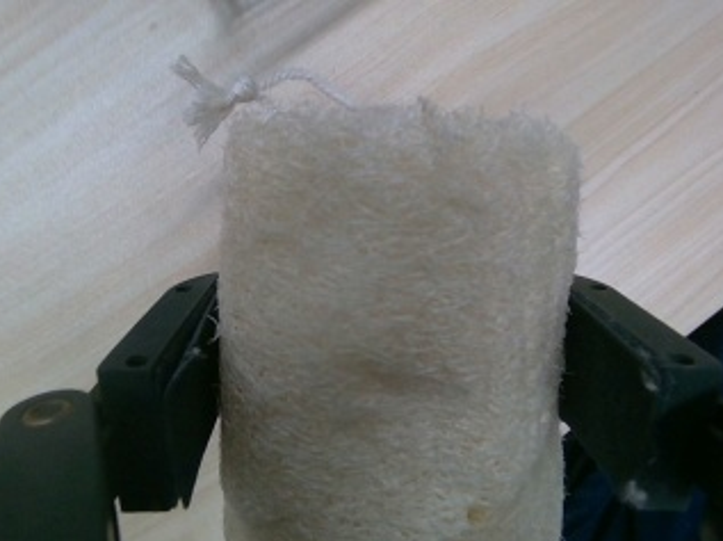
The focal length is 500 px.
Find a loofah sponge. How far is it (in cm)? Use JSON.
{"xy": [397, 343], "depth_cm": 7.1}
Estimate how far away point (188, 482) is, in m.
0.075
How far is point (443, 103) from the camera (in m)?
0.171
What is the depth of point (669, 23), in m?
0.185
